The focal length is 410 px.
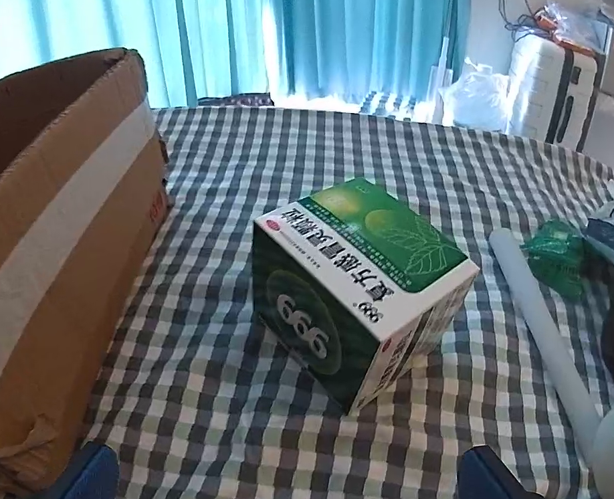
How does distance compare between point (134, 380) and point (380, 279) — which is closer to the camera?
point (380, 279)

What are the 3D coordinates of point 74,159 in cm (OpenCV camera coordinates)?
(-11.4, -5.0, 18.0)

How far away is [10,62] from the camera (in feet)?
1.946

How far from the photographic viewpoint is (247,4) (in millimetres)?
1544

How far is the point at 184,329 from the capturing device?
245 millimetres

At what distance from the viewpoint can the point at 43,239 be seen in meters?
0.156

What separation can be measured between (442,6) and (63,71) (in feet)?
6.006

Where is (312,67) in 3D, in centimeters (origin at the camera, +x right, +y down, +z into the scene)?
(3.7, -92.2, 193.9)

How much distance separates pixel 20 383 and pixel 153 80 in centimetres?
107.2

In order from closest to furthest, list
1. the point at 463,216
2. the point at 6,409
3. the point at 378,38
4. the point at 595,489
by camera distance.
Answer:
the point at 6,409 → the point at 595,489 → the point at 463,216 → the point at 378,38

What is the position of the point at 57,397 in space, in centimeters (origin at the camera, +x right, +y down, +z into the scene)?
(-11.9, 6.6, 16.0)

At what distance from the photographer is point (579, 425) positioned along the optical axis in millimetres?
186

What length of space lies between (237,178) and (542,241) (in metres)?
0.262

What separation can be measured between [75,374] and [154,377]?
1.97 inches

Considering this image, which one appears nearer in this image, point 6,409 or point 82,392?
point 6,409

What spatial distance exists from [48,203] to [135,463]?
0.137m

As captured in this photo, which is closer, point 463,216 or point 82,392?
point 82,392

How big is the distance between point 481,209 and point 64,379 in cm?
33.0

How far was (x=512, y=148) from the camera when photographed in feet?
1.312

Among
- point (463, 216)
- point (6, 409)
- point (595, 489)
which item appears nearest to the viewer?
point (6, 409)

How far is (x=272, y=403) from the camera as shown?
0.668 ft

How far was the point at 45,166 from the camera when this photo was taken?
15.6cm

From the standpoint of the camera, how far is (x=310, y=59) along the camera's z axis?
1909 mm
